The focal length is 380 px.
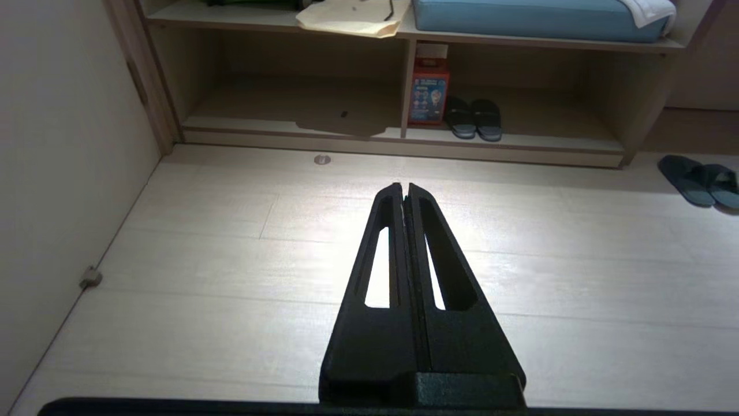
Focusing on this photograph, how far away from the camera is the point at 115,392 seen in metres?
0.720

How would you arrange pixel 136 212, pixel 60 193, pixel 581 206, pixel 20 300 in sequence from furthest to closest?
pixel 581 206 > pixel 136 212 > pixel 60 193 > pixel 20 300

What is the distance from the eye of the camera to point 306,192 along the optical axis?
3.915ft

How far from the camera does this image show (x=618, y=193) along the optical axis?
1251 millimetres

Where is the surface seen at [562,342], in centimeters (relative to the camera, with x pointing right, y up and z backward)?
(42.9, -29.6, -83.2)

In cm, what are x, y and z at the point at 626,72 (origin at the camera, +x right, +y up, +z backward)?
(91.5, 49.4, -133.0)

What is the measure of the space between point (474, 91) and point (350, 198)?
820mm

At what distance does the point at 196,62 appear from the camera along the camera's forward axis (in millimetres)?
1398

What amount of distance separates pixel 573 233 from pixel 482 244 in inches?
11.16

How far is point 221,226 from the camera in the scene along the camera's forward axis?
1.066 metres

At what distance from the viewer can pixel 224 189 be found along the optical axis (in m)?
1.186

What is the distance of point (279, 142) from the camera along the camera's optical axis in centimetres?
134.3

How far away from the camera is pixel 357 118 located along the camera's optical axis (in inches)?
55.43

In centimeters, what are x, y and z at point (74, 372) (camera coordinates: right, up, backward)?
(-61.1, -33.3, -76.3)

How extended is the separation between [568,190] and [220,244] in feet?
3.622

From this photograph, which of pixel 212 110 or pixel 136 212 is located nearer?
pixel 136 212

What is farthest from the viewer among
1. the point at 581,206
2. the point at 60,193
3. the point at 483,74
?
the point at 483,74

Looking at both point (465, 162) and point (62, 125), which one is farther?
point (465, 162)

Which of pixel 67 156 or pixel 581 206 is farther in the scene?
pixel 581 206

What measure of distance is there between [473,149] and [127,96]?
1109 mm

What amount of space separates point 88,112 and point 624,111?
166.9cm

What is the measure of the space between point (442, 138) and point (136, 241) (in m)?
1.001

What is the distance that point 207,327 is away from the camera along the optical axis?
2.752 ft
